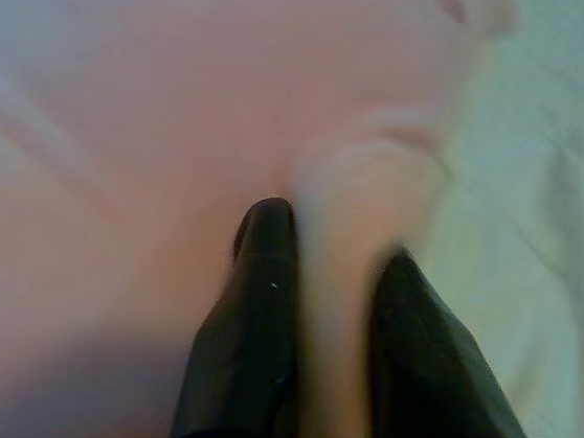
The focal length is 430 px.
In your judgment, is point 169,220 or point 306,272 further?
point 169,220

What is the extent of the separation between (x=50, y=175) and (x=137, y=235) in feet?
0.076

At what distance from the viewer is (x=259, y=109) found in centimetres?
9.8

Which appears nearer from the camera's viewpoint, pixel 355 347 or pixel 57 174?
pixel 355 347

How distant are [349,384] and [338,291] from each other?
0.57 inches

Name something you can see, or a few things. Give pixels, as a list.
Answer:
- pink fabric (138, 114)

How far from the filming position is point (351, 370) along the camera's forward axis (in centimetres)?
6.5

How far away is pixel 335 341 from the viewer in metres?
0.062

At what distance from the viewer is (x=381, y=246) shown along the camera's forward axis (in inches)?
2.92

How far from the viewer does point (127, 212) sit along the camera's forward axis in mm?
93

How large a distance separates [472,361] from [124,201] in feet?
0.237

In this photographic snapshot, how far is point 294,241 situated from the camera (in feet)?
0.244

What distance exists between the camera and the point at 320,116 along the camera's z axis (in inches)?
3.99

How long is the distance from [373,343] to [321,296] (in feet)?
0.034

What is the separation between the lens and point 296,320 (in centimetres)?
6.5

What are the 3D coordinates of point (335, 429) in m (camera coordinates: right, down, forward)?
(0.007, 0.034, 0.069)

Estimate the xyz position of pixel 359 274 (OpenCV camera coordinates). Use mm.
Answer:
(11, 9, 67)
